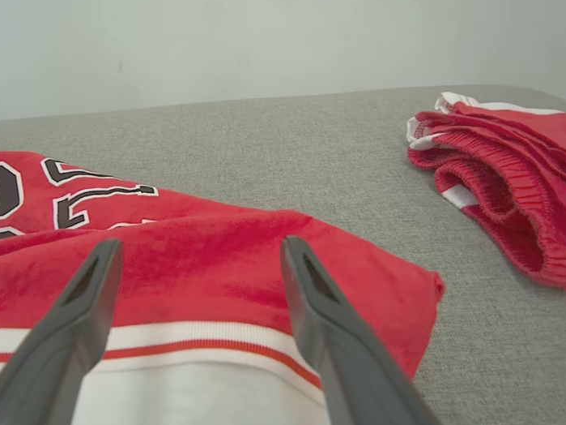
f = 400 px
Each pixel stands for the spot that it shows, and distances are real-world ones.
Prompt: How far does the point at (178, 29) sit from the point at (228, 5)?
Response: 7.3 centimetres

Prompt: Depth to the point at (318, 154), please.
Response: 30.2 centimetres

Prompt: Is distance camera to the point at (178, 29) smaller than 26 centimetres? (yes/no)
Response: No

